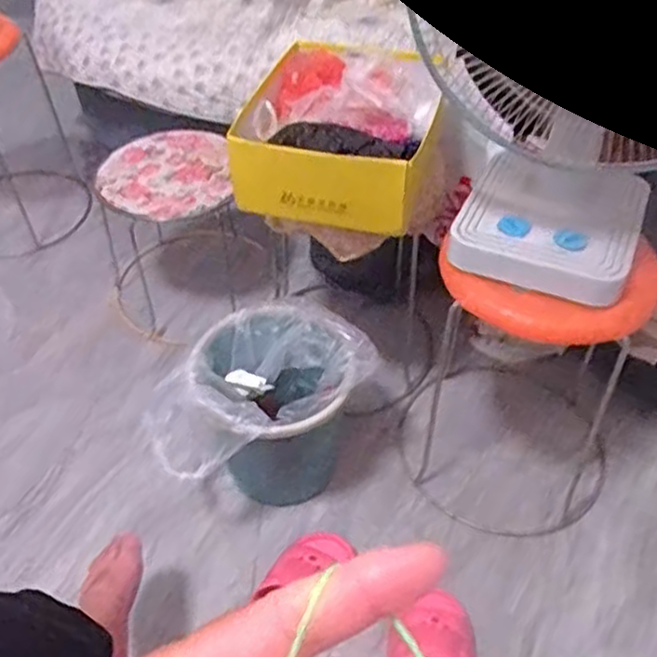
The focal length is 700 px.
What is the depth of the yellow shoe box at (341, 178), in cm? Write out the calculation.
Endpoints: (226, 137), (442, 137)
Real size ≈ 33.2 cm
Size in pixels = 442 - 226 = 216 px
Depth = focal length * real size / size in pixels = 700 * 33.2 / 216 = 107.6 cm
